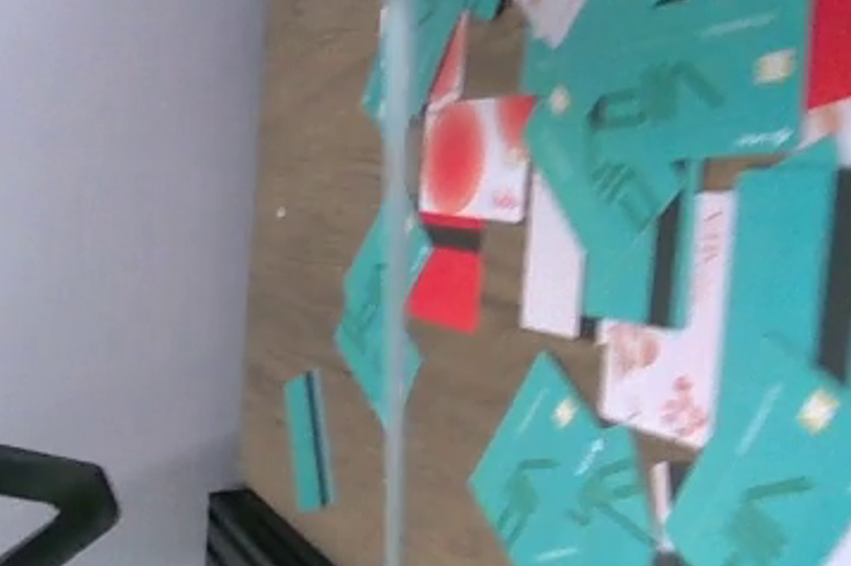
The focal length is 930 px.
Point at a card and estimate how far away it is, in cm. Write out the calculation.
Pixel: (471, 139)
Opposite edges: (470, 214), (480, 100)
Size in the image = sqrt((480 - 470)^2 + (214 - 100)^2) = 114 px
Actual size ≈ 5.2 cm
Distance = focal length * actual size / size in the image = 930 * 5.2 / 114 = 42.4 cm
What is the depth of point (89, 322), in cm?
70.5
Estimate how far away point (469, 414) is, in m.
0.436
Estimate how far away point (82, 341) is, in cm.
70.5
